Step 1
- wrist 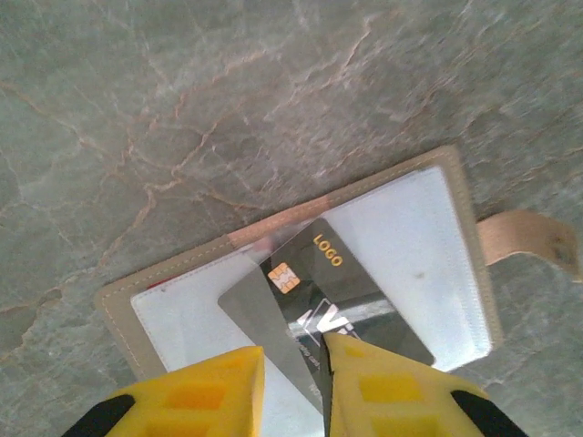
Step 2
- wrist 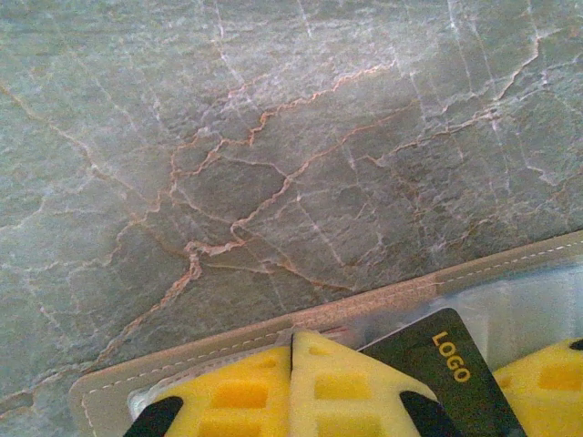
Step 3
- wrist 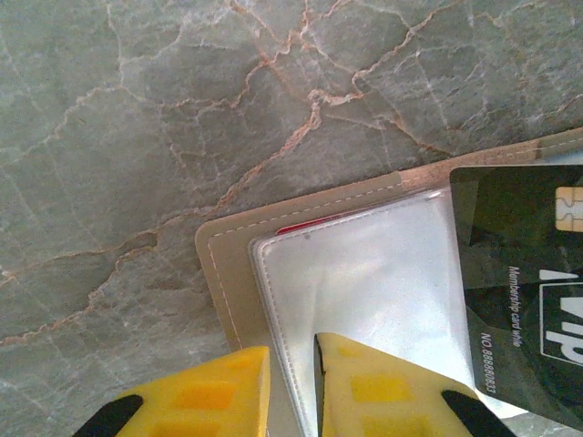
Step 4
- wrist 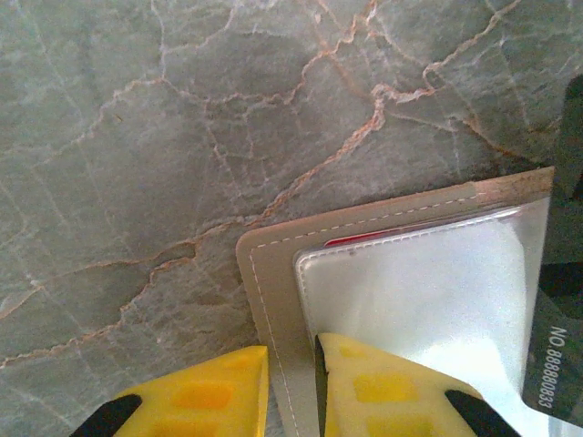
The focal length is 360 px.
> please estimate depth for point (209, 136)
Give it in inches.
3.0 inches
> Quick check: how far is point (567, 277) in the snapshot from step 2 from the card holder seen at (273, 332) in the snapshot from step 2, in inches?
3.7 inches
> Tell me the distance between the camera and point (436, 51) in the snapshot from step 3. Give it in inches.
3.7 inches
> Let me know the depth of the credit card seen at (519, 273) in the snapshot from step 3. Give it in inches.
3.6 inches
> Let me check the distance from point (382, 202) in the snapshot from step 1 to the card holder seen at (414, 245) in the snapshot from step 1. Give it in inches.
1.1 inches
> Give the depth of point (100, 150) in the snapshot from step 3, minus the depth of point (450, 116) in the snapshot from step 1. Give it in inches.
-2.6 inches
